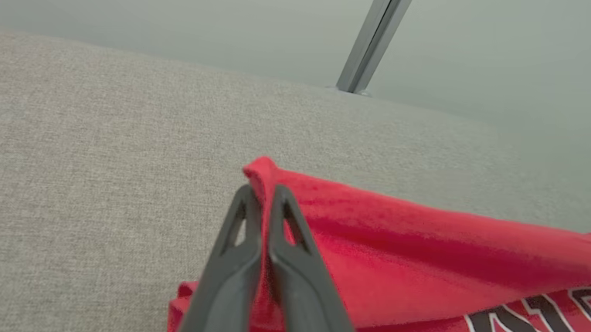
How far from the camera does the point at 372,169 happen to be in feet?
0.935

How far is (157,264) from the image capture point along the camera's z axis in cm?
17.0

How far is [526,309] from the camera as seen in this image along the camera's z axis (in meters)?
0.218

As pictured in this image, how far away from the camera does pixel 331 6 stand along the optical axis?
62.8 centimetres

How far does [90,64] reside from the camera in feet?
0.974

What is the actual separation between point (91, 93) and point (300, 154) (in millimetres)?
154

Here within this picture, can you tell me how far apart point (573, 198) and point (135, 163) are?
381 mm

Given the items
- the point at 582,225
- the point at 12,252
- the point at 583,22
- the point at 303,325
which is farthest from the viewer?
the point at 583,22

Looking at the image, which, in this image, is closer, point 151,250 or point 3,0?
point 151,250

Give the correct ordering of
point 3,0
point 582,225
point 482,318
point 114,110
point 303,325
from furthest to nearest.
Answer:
point 3,0 > point 582,225 > point 114,110 > point 482,318 > point 303,325

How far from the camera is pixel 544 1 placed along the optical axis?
27.13 inches

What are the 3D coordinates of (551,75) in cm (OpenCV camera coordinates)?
(52.4, -18.6, 79.4)

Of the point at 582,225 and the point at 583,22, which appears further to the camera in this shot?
the point at 583,22

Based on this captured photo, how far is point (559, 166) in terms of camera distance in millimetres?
427

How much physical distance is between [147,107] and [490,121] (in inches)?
31.44

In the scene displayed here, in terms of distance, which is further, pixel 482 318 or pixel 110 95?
pixel 110 95

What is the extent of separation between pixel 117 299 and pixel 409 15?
0.668m

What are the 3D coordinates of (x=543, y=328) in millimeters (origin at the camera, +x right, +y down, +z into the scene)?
(137, 90, 212)

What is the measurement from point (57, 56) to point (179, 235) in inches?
8.18

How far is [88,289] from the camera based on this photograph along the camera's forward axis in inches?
5.97

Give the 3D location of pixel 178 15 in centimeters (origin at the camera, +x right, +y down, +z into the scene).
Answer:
(-18.3, -23.8, 58.9)

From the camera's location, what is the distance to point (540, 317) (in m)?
0.217

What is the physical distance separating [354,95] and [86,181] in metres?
0.301
